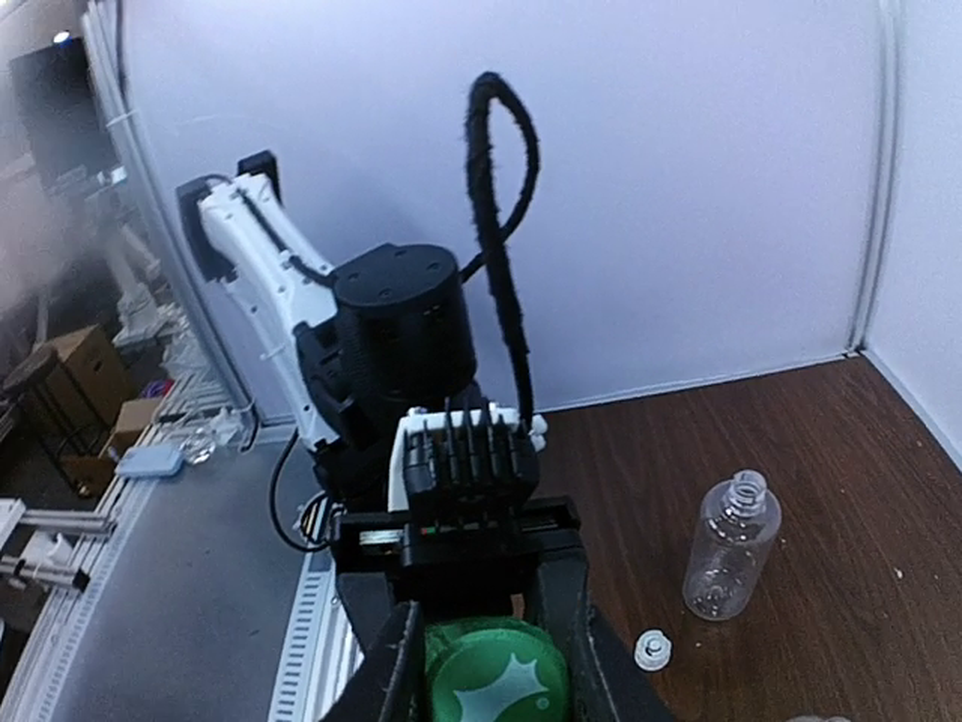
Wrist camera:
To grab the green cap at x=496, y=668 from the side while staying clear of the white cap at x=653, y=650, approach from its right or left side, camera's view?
left

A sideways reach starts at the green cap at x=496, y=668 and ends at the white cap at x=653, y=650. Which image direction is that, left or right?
right

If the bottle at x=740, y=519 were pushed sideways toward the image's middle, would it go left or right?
left

